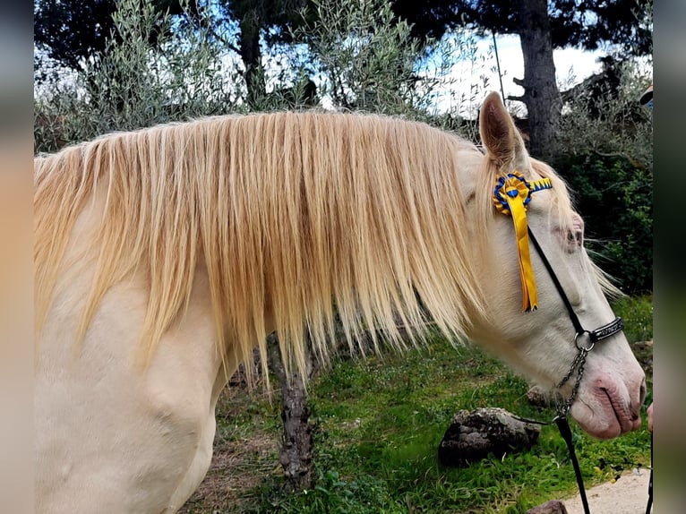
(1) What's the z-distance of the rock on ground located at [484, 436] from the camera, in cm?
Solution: 254
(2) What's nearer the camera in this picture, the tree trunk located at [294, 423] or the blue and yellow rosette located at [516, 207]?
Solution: blue and yellow rosette
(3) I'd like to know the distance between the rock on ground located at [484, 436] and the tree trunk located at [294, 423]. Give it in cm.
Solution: 85
